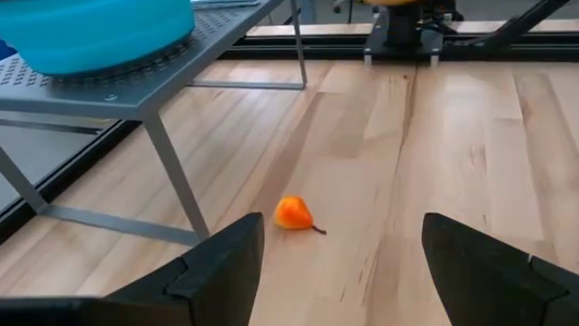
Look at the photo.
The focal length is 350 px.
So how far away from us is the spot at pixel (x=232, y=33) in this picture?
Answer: 34.5 cm
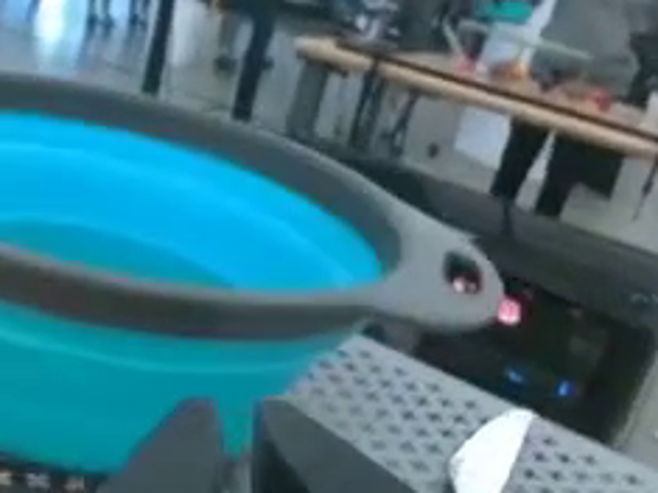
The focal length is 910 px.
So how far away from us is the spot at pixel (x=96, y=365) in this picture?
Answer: 21.6 cm
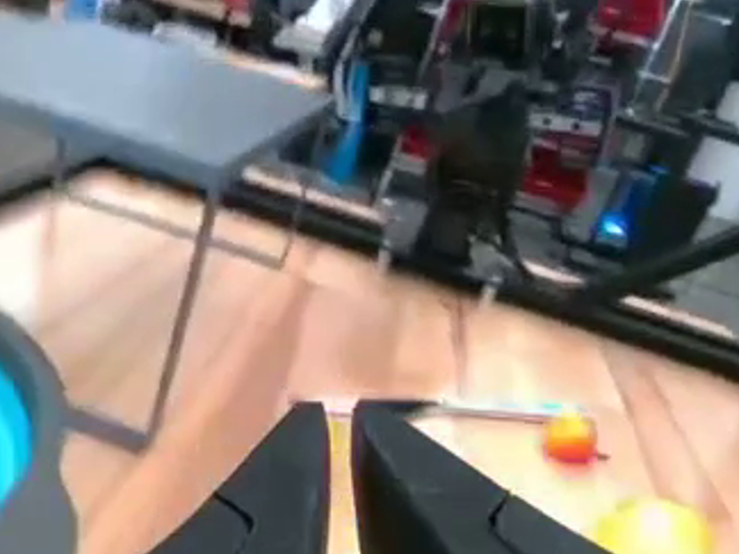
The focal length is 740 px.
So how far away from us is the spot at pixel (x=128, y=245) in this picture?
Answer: 59.4 cm
